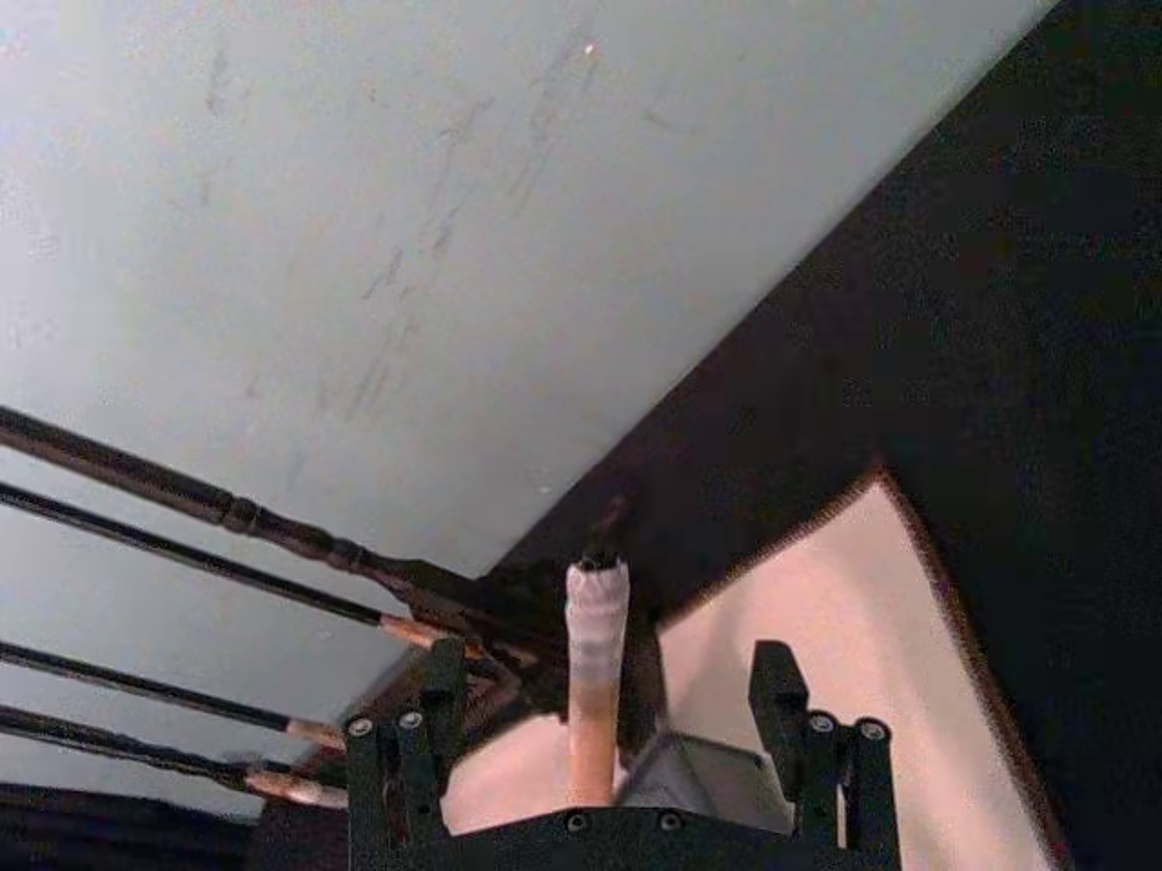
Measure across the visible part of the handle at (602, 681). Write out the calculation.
True span: about 1.3 cm
Edges: (569, 681), (620, 681)
Span in the image = 620 - 569 = 51 px
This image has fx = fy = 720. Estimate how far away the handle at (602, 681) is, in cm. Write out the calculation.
Depth = focal length * true span / span in the image = 720 * 1.3 / 51 = 18.4 cm
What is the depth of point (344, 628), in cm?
65.8
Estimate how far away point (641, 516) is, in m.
0.420
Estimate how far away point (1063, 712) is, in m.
0.194
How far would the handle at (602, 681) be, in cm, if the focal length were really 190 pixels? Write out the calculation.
Depth = focal length * true span / span in the image = 190 * 1.3 / 51 = 4.8 cm
